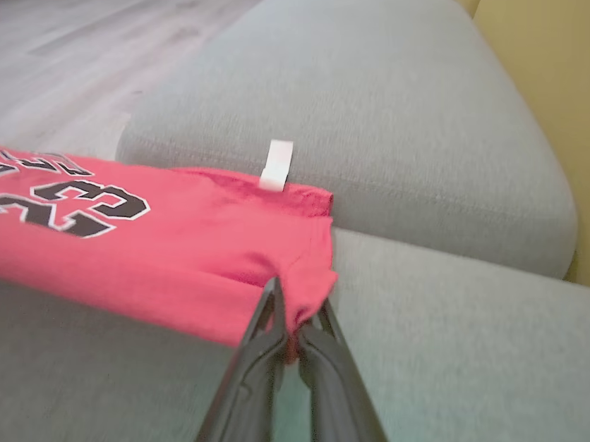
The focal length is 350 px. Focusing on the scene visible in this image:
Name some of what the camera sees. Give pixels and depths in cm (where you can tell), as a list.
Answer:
- garment (84, 245)
- small white label (277, 164): 38.3 cm

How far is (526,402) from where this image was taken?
16.6cm

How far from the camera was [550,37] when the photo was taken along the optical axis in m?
0.630

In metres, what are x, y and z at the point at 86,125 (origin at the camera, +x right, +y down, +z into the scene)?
(-0.613, -0.281, 1.042)

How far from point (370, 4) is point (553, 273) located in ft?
2.284

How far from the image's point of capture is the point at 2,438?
0.125 meters

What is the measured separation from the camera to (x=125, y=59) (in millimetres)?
1419

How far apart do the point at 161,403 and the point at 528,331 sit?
0.695ft

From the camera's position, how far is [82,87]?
1221mm

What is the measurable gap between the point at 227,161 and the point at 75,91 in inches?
43.39

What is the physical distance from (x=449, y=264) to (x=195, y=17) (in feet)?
6.803

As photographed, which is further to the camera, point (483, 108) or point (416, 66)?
point (416, 66)

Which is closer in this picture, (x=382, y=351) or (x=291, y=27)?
(x=382, y=351)

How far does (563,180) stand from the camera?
41.8 centimetres

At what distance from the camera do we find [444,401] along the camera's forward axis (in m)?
0.160

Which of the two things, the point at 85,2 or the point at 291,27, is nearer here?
the point at 291,27

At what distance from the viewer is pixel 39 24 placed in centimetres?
165.2

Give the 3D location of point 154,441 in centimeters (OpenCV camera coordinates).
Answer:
(-5.8, 9.0, 13.1)
